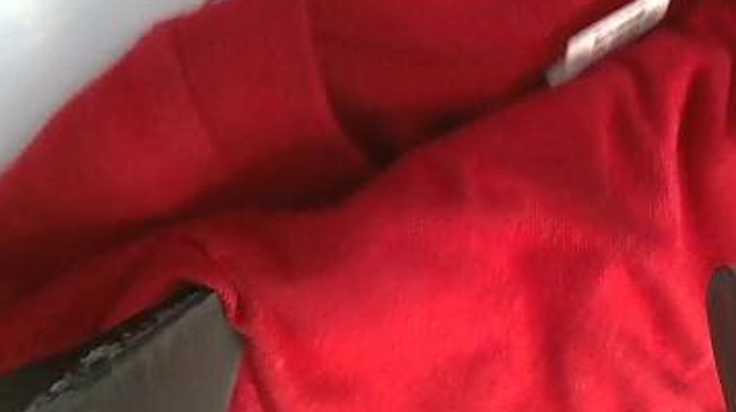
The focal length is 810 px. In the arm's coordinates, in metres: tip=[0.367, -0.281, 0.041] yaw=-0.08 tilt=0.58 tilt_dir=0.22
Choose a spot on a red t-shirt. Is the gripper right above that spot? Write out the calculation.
Red t-shirt: pixel (458, 256)
Where the gripper would land: (473, 274)
Gap right in the picture ≈ -0.004 m
Gap up in the picture ≈ 0.008 m
Picture right, in the arm's axes = (cos(yaw), sin(yaw)) = (cos(-0.08), sin(-0.08)) = (0.997, -0.080)
Picture up, in the arm's axes = (-sin(yaw), cos(yaw)) = (0.080, 0.997)
Move = gap right * picture right + gap up * picture up = -0.004 * (0.997, -0.080) + 0.008 * (0.080, 0.997) = (-0.003, 0.008) m
Target = tip + move = (0.367, -0.281) + (-0.003, 0.008) = (0.364, -0.273) m
Length of the move = sqrt((-0.003)^2 + 0.008^2) = 0.009 m
Lined up (within 0.02 m)? 0.009 < 0.02, so yes
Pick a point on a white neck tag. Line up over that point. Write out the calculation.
White neck tag: pixel (642, 15)
Where the gripper would land: (473, 274)
Gap right in the picture ≈ 0.043 m
Gap up in the picture ≈ 0.036 m
Picture right, in the arm's axes = (cos(yaw), sin(yaw)) = (cos(-0.08), sin(-0.08)) = (0.997, -0.080)
Picture up, in the arm's axes = (-sin(yaw), cos(yaw)) = (0.080, 0.997)
Move = gap right * picture right + gap up * picture up = 0.043 * (0.997, -0.080) + 0.036 * (0.080, 0.997) = (0.046, 0.032) m
Target = tip + move = (0.367, -0.281) + (0.046, 0.032) = (0.413, -0.249) m
Length of the move = sqrt(0.046^2 + 0.032^2) = 0.056 m
Lined up before the move (within 0.02 m)? 0.056 >= 0.02, so no
